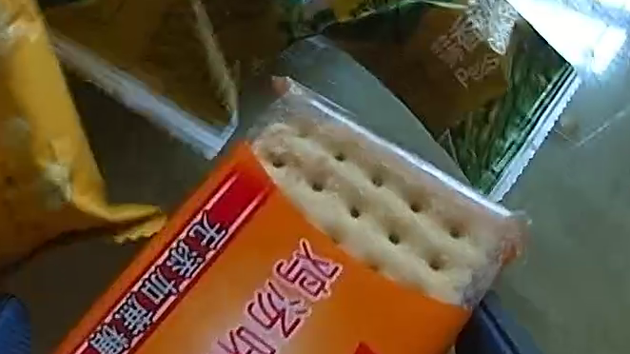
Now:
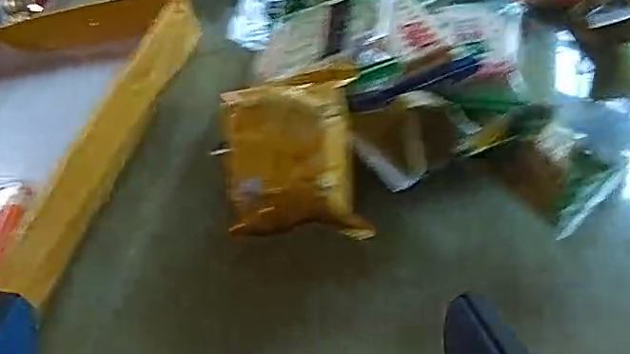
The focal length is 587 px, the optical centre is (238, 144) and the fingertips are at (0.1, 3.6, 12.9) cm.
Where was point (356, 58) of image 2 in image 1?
out of view
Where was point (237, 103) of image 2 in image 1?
out of view
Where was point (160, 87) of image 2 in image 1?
out of view
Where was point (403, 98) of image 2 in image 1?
out of view
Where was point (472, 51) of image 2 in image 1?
out of view
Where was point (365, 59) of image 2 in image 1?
out of view
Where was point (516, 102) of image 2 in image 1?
out of view
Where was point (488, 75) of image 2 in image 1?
out of view
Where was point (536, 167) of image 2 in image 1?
[451, 63]
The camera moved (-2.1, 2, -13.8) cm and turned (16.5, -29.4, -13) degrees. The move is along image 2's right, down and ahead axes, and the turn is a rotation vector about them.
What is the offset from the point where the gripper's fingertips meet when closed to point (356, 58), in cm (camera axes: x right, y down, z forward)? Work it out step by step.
Match in image 1: out of view, so can't triangulate
Estimated depth ≈ 26.0 cm
Right of the camera = (x - centre x) × depth / focal length = (356 - 238) × 26.0 / 587 = 5.2 cm
Down from the camera = (y - centre y) × depth / focal length = (58 - 144) × 26.0 / 587 = -3.8 cm
From the fingertips = (right, down, depth) - fingertips = (5.2, -3.8, 26.0) - (0.1, 3.6, 12.9) = (5.1, -7.4, 13.1) cm
Between the fingers? no
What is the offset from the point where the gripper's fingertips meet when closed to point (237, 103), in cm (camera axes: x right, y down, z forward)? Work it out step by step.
Match in image 1: out of view, so can't triangulate
Estimated depth ≈ 27.0 cm
Right of the camera = (x - centre x) × depth / focal length = (237 - 238) × 27.0 / 587 = 0.0 cm
Down from the camera = (y - centre y) × depth / focal length = (103 - 144) × 27.0 / 587 = -1.9 cm
From the fingertips = (right, down, depth) - fingertips = (0.0, -1.9, 27.0) - (0.1, 3.6, 12.9) = (-0.1, -5.5, 14.1) cm
Between the fingers? no
